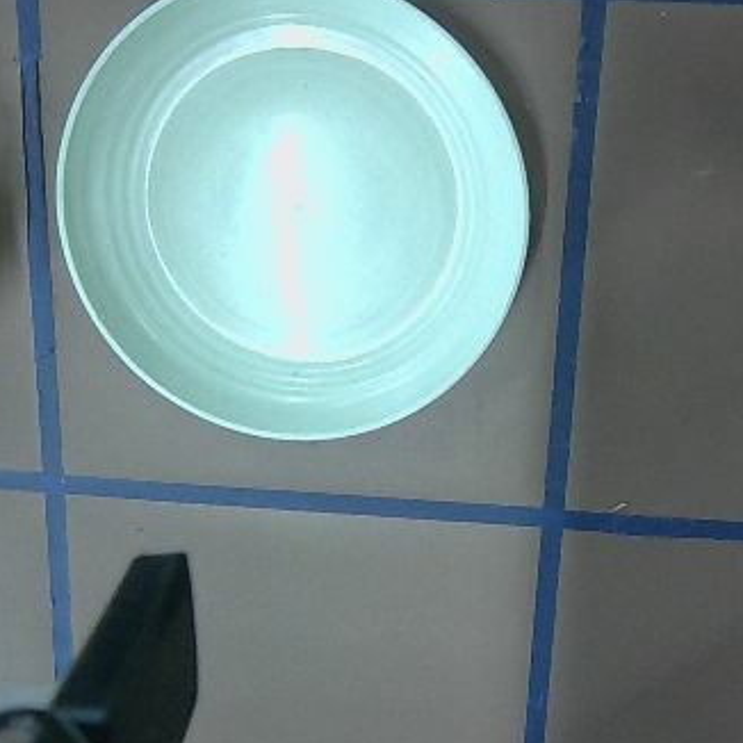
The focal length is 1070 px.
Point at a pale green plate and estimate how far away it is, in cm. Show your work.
Location: (292, 192)
Opposite edges: (121, 33), (463, 374)
Size in pixels = sqrt((463 - 121)**2 + (374 - 33)**2) = 483 px
Real size ~ 19.7 cm
Distance = focal length * real size / size in pixels = 1070 * 19.7 / 483 = 43.6 cm
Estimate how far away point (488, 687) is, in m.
0.521
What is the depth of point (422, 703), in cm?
52.7
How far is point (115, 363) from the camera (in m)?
0.491
